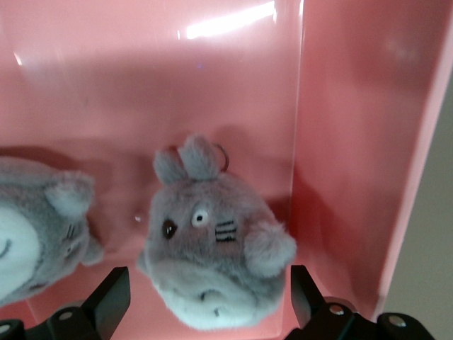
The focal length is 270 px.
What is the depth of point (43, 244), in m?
0.143
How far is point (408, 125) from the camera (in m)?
0.081
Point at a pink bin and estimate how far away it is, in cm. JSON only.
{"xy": [318, 92], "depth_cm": 13.7}
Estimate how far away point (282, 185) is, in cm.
19.0
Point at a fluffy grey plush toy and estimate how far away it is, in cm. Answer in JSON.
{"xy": [216, 255], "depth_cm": 13.5}
